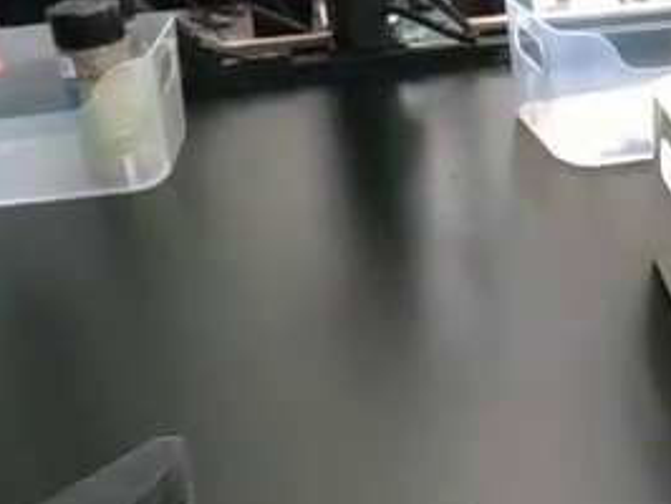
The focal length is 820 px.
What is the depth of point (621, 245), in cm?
41.3
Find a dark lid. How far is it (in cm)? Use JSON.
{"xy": [87, 18], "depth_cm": 48.7}
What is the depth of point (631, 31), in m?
0.60
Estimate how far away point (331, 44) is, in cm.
72.3
